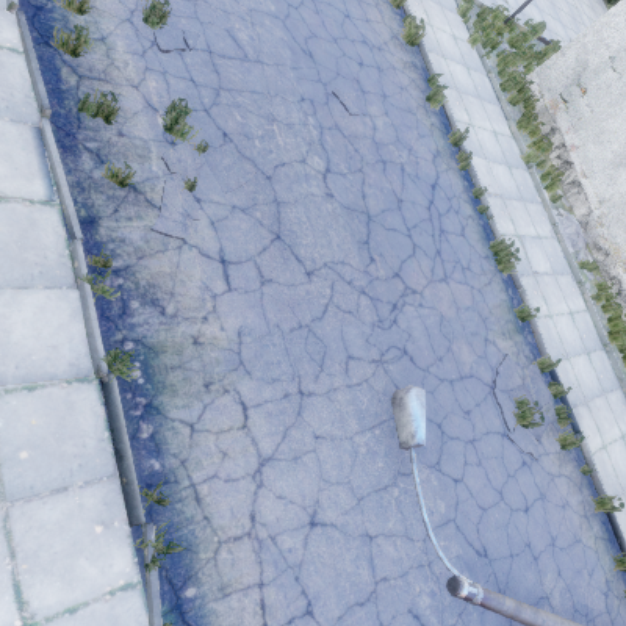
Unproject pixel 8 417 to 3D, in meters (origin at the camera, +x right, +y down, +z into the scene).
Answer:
(-2.76, 0.95, 4.33)

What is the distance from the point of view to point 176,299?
231 inches

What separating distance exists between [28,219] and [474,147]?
33.9 feet

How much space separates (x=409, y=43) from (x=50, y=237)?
10196 mm

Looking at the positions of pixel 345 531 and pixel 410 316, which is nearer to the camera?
pixel 345 531

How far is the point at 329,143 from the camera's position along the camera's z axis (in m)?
8.93

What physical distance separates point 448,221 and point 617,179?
662 centimetres

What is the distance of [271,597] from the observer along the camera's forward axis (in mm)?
5126

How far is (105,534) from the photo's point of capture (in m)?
4.42

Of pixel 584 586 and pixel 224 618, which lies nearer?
pixel 224 618

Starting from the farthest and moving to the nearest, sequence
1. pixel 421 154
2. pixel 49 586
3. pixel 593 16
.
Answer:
pixel 593 16, pixel 421 154, pixel 49 586

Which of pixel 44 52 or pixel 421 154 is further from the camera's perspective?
pixel 421 154

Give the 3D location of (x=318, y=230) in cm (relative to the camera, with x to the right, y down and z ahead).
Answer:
(6, -124, 788)

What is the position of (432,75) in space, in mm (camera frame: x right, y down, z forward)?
(2691, -5343, 12044)

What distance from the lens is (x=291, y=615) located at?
5.18 metres

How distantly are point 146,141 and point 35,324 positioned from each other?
2953 mm

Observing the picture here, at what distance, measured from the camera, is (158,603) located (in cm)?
433

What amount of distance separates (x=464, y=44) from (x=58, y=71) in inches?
464

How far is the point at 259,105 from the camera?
8.17 m

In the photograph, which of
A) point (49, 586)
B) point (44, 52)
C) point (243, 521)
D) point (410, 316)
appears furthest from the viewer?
point (410, 316)

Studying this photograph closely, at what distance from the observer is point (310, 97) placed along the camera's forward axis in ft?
29.9

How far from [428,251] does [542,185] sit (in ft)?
21.3

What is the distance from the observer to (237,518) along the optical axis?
17.2 ft
